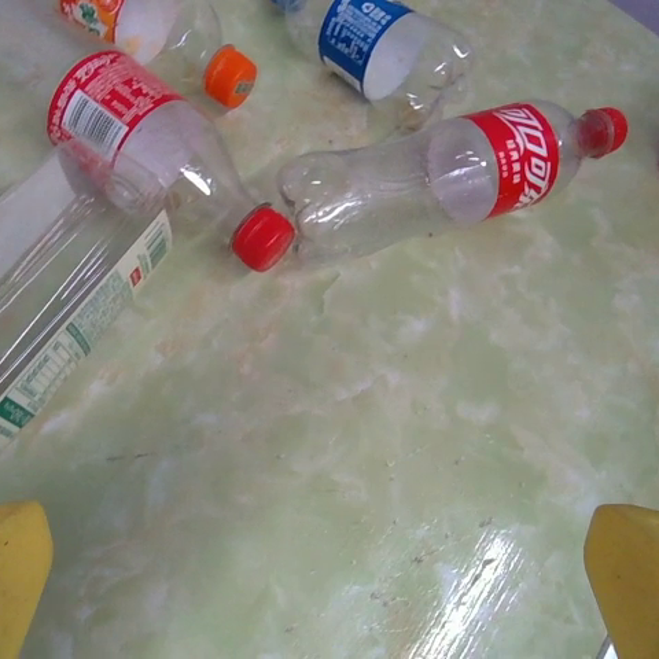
### For the red cap located at (262, 239) and the red label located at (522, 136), which is farther from the gripper's fingertips? Answer in JSON.
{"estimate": "red label"}

### Say whether the white-labelled bottle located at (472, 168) is more than 4 cm off the line the gripper points along. Answer in JSON.
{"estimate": true}

